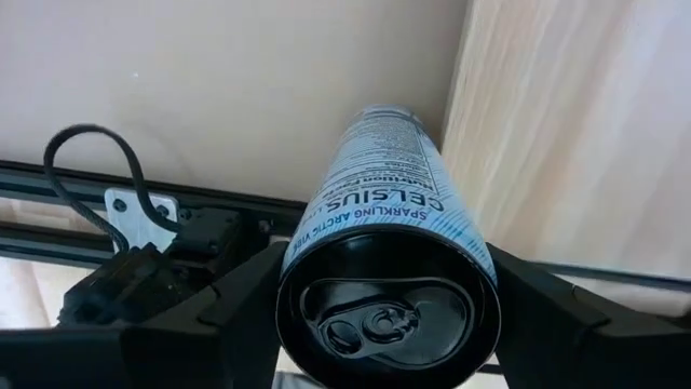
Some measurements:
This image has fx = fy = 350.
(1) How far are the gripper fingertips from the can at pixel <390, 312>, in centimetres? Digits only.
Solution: 3.1
